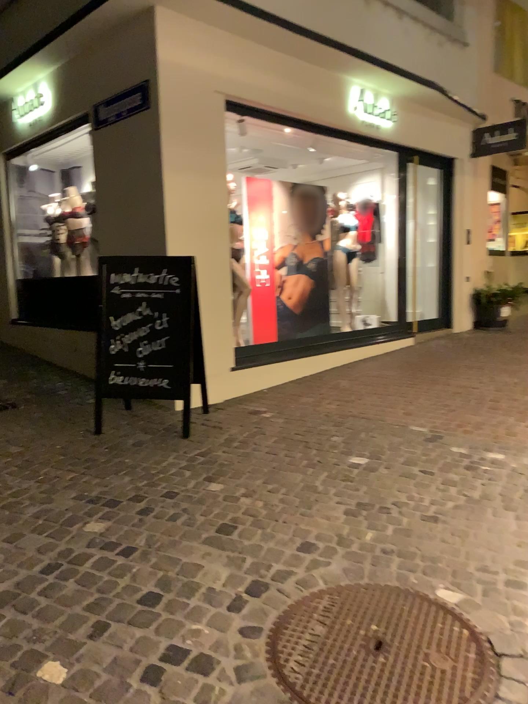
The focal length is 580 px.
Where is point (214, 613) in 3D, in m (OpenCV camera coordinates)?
(-0.17, 0.97, 2.10)

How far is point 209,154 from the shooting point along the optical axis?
186 inches

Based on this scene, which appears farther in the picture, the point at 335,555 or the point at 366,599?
the point at 335,555

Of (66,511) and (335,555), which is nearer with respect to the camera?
(335,555)

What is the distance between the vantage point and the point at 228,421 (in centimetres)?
434

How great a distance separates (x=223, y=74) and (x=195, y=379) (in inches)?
98.6

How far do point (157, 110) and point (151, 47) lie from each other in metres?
0.45

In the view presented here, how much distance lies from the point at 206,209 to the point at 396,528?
9.95ft

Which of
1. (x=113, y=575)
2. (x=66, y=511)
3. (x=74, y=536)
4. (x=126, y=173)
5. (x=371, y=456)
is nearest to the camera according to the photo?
(x=113, y=575)

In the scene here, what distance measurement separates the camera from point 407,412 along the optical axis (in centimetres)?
441

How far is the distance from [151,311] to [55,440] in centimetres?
107

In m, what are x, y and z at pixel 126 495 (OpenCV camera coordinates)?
(-0.71, 0.79, 3.05)

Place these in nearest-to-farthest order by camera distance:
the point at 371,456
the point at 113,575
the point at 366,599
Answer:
the point at 366,599 < the point at 113,575 < the point at 371,456

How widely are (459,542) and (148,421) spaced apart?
2.45 metres

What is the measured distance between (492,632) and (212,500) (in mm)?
1464

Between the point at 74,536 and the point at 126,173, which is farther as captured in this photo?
the point at 126,173

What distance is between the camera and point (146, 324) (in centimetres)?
400

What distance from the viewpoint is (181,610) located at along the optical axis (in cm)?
211

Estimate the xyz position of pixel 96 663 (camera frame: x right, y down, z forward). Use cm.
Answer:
(-53, 101, 185)

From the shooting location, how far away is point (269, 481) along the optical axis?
321cm

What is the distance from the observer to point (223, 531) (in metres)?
2.67

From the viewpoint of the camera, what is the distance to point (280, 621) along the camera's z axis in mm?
2047

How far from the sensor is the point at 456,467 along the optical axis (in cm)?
335
